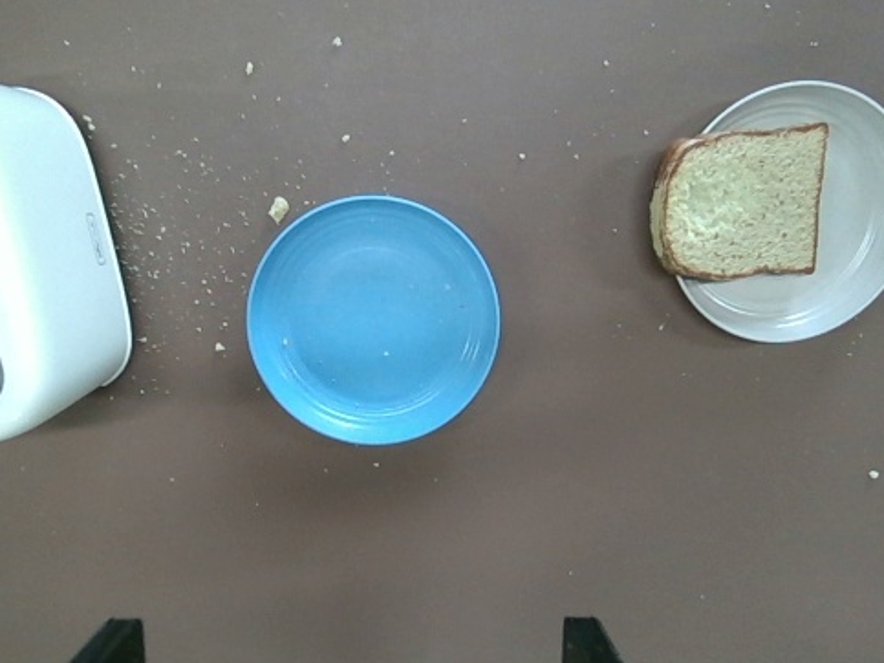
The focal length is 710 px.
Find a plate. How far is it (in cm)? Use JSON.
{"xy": [372, 293], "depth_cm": 57.0}
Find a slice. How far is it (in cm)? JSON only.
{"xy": [734, 200], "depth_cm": 52.5}
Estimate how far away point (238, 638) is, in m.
0.652
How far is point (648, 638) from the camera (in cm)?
66.2
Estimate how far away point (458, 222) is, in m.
0.563
